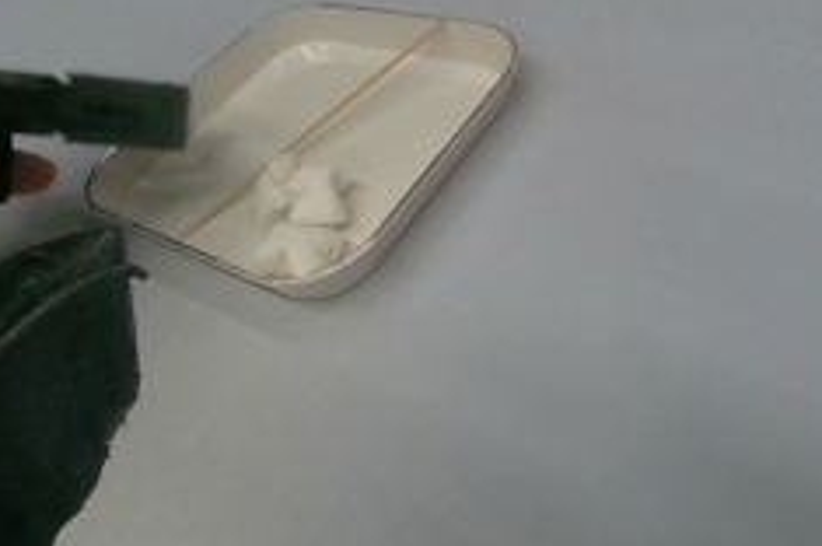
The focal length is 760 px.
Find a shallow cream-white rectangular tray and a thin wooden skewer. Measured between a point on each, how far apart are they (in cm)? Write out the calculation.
Shallow cream-white rectangular tray: at (362, 89), depth: about 34.1 cm
Thin wooden skewer: at (239, 190), depth: about 31.6 cm
Difference across the image: about 6.7 cm
Depth difference = 34.1 - 31.6 = 2.5 cm
Distance = sqrt(difference across the image^2 + depth difference^2) = sqrt(6.7^2 + 2.5^2) = 7.2 cm
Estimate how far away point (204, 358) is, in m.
0.258
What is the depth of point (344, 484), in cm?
21.1
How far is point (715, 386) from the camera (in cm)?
20.3
